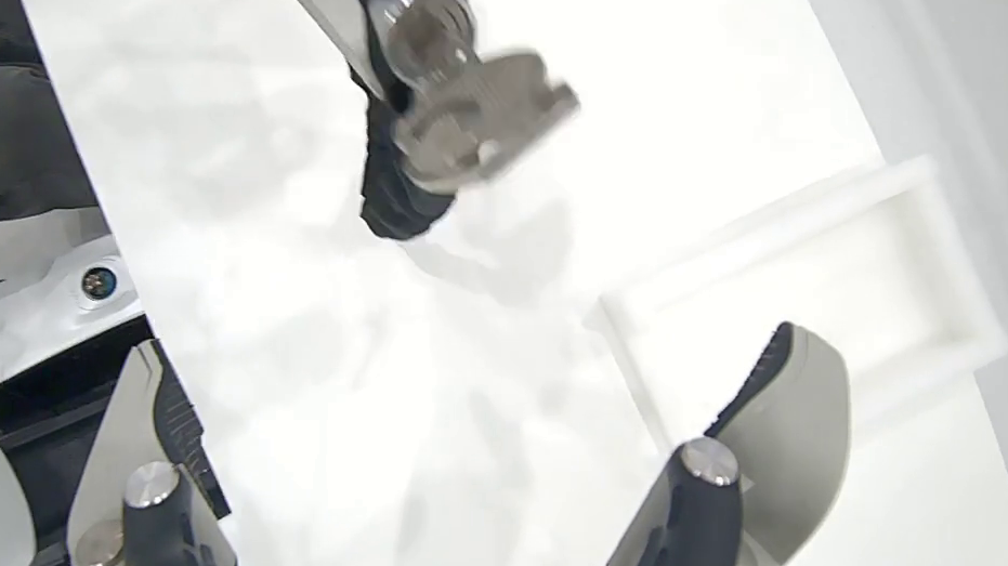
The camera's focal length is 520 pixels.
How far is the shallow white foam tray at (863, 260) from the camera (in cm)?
38.6
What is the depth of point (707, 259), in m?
0.374
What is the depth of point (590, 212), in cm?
41.2
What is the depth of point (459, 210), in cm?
41.5
